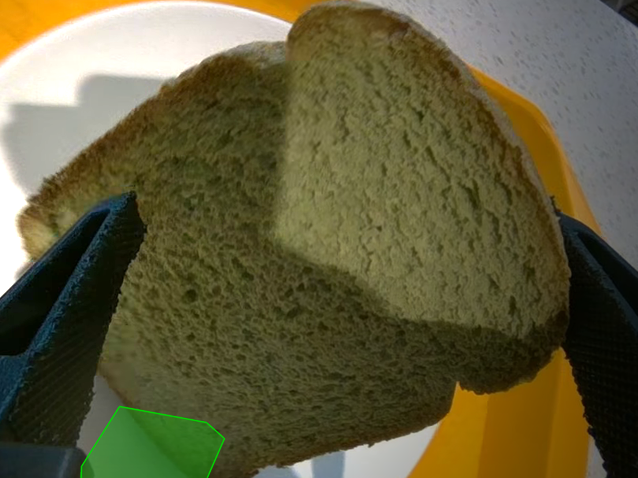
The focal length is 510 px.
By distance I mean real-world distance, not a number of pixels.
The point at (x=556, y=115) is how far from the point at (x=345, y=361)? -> Looks like 24.3 cm.
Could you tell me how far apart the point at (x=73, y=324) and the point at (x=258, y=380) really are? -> I get 5.5 cm.
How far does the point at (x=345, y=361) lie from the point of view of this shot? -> The camera is 12.0 cm from the point at (x=345, y=361).
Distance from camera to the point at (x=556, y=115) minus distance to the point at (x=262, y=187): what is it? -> It's 19.4 cm deeper.
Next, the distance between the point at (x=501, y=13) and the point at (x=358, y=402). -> approx 24.9 cm
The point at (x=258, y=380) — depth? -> About 12.9 cm.
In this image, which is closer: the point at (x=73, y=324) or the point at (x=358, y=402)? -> The point at (x=73, y=324) sits closer.
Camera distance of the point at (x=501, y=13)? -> 28.9 cm, roughly.
